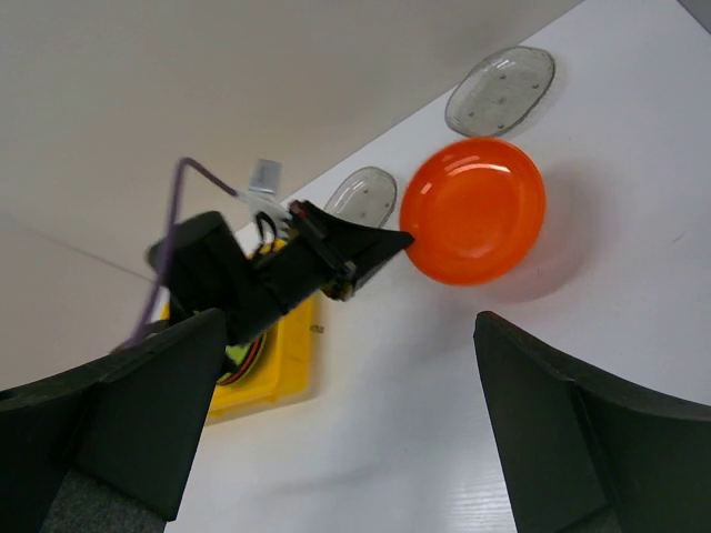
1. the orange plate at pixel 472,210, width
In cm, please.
14.5 cm
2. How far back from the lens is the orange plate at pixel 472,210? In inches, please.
17.1 in
